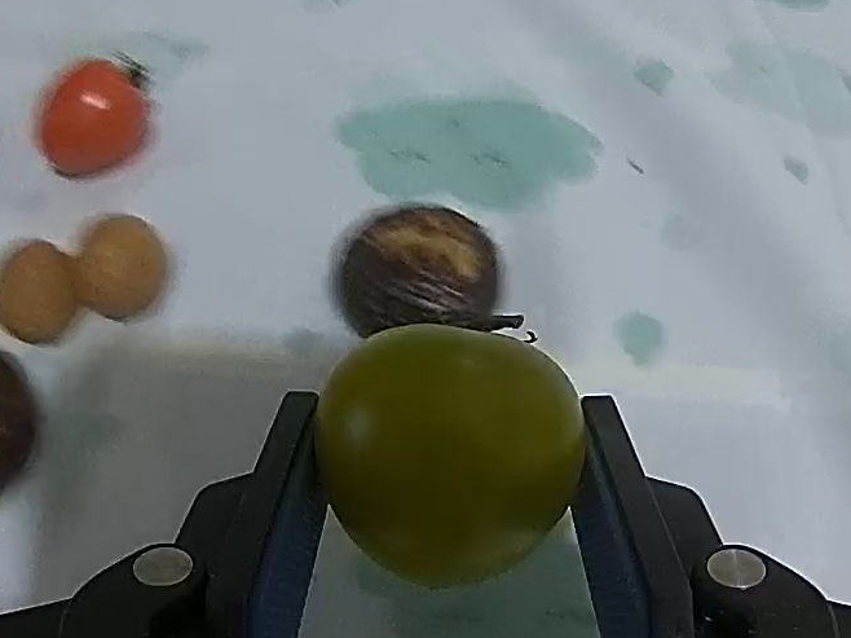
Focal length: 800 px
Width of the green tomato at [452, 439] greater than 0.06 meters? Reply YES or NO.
NO
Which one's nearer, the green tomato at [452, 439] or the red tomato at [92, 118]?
the green tomato
